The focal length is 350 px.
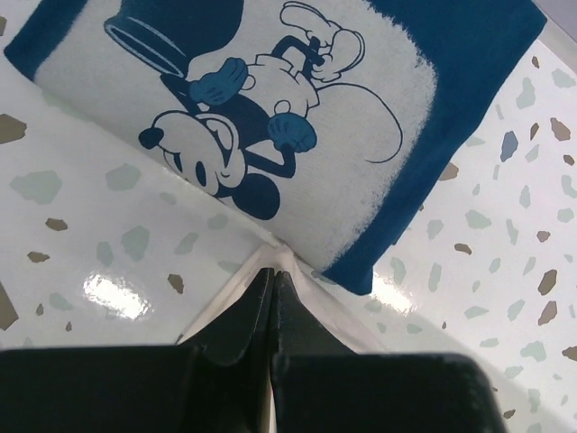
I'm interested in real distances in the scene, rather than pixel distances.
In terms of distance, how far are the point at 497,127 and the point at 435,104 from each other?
0.246 feet

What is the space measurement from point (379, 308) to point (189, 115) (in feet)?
0.533

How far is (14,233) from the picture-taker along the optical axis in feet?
0.617

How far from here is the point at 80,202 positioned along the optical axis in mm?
193

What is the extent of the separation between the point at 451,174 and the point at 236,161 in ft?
0.485

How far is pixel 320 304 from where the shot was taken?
22.0 centimetres

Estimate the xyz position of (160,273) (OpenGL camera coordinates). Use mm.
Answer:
(-78, -31, -203)

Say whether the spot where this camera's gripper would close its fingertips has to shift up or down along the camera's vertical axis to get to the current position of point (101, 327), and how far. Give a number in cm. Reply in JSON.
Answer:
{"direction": "down", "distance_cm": 3.7}

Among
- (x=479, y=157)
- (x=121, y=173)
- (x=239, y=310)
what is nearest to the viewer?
(x=239, y=310)

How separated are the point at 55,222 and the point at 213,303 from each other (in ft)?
0.321

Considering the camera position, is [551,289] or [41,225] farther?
[551,289]

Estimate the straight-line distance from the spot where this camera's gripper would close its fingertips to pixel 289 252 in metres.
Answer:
0.056

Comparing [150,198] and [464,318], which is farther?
[464,318]

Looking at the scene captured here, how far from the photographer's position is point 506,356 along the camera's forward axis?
0.817 ft

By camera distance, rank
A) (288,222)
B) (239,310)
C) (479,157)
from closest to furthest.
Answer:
(239,310) < (288,222) < (479,157)

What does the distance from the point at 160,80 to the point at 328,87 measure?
3.27 inches

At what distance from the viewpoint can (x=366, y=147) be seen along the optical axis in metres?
0.182

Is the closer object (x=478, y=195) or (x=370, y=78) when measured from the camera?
(x=370, y=78)

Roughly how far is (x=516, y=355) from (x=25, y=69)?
13.73 inches

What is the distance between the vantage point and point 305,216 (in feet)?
0.569

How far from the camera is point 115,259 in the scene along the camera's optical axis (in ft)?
0.650

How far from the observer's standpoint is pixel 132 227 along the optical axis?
19.9 centimetres

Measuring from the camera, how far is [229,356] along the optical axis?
0.065 m

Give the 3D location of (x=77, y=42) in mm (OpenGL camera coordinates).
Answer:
(-107, 87, -171)

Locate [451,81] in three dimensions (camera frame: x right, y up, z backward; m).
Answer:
(0.089, 0.078, -0.197)

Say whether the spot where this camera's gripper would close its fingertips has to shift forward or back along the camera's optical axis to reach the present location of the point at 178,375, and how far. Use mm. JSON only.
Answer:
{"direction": "back", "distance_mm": 115}

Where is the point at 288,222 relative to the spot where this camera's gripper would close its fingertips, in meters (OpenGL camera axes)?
(0.005, 0.023, -0.027)
